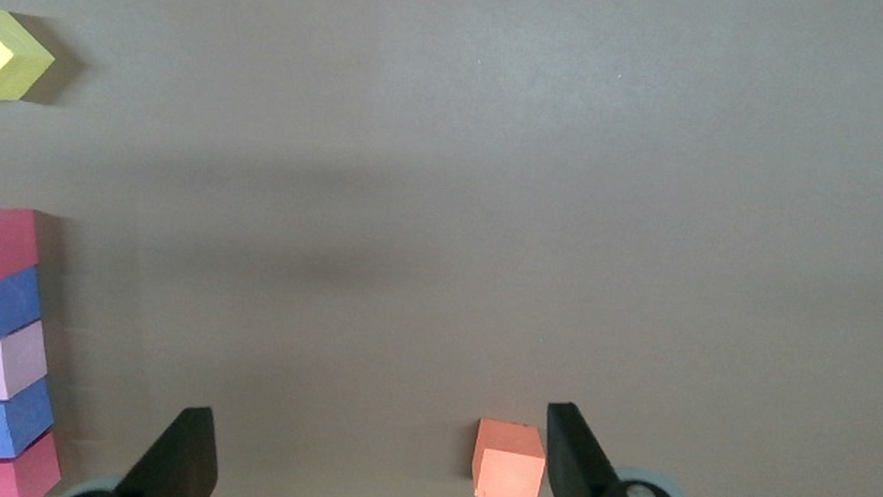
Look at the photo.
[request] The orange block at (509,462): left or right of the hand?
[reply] right
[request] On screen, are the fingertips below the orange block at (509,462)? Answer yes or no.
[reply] No
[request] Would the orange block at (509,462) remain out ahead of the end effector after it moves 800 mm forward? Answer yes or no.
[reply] No
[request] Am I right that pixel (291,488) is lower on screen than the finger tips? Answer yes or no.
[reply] Yes
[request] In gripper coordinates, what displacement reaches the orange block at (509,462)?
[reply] Right by 102 mm; down by 238 mm; forward by 366 mm
